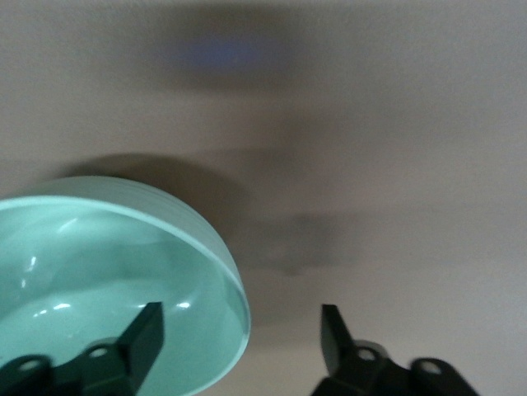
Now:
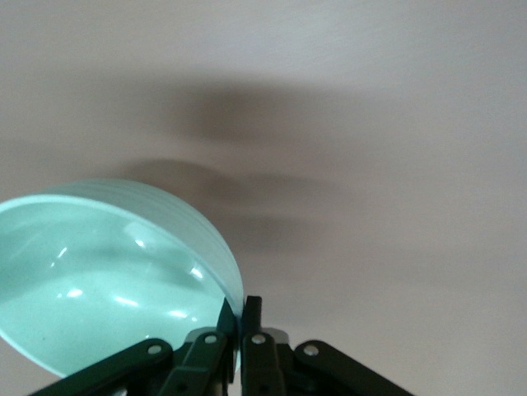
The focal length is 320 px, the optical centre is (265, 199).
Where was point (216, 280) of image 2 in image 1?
moved
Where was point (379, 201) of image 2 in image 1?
out of view
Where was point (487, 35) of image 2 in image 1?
out of view
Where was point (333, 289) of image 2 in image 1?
out of view
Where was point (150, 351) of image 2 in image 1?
on the gripper
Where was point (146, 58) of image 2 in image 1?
out of view
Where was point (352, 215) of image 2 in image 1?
out of view
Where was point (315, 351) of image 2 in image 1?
on the gripper
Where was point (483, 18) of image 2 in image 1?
out of view
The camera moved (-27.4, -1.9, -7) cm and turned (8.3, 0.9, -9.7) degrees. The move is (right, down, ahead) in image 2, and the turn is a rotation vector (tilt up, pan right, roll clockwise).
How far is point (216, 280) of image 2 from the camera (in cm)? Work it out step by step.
Match in image 1: it moved, so can't triangulate
Depth by eye ~ 13.1 cm
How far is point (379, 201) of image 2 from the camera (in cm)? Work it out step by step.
Match in image 1: out of view, so can't triangulate
Depth by eye ~ 23.2 cm
